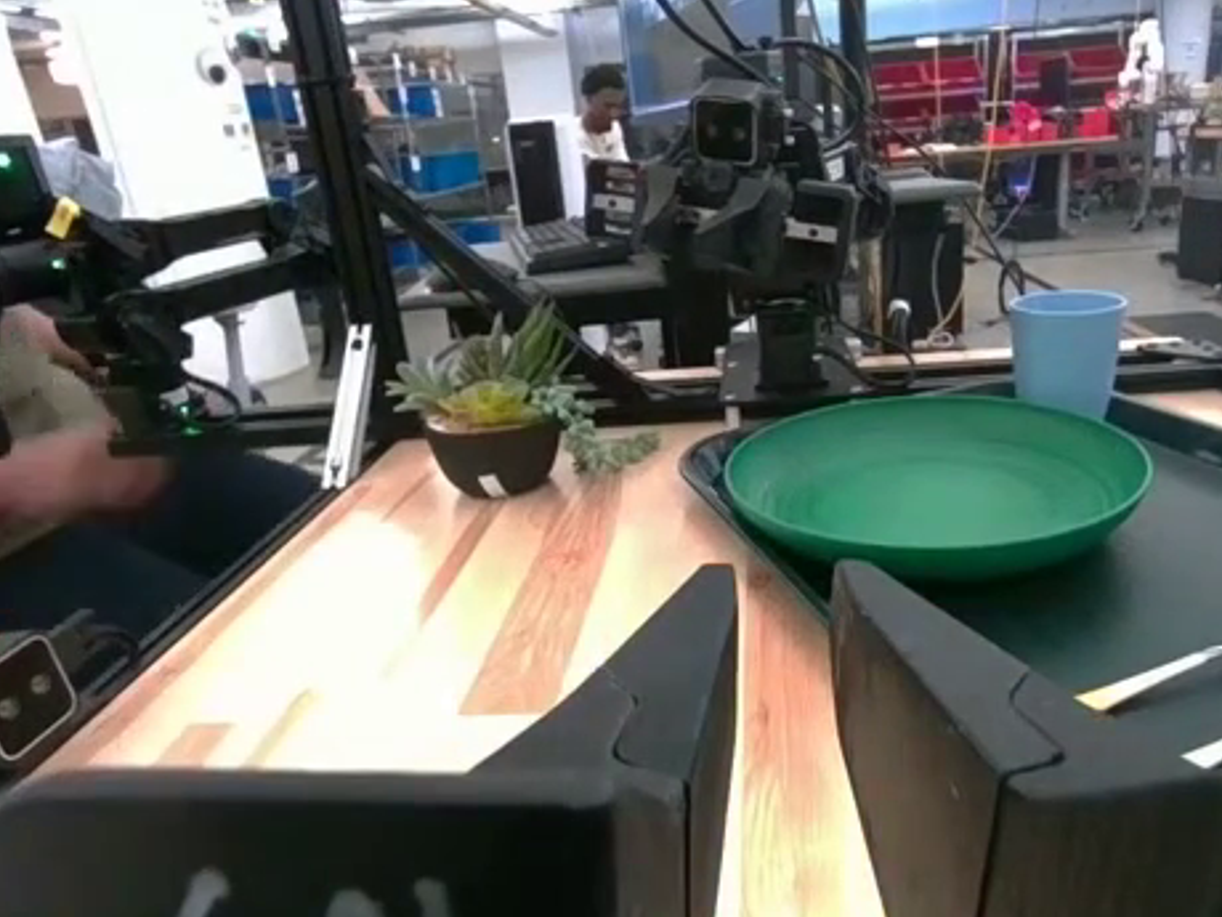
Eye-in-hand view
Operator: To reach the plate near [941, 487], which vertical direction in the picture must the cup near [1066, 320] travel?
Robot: down
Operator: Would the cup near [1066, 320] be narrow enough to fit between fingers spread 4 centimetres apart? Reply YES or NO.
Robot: NO
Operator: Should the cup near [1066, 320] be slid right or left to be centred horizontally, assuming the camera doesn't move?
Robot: left
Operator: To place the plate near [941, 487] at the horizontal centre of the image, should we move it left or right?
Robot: left
